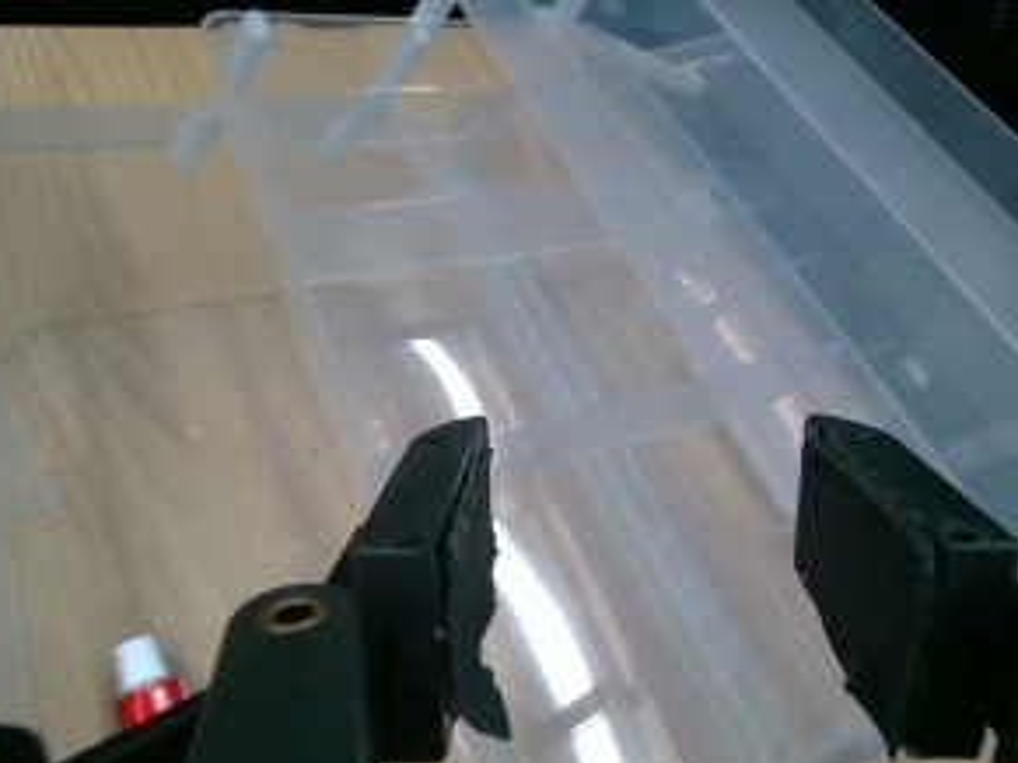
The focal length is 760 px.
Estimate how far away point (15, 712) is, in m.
0.25
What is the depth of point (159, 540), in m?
0.29
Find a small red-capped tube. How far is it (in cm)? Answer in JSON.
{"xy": [148, 680], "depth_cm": 24.7}
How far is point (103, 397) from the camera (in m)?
0.32
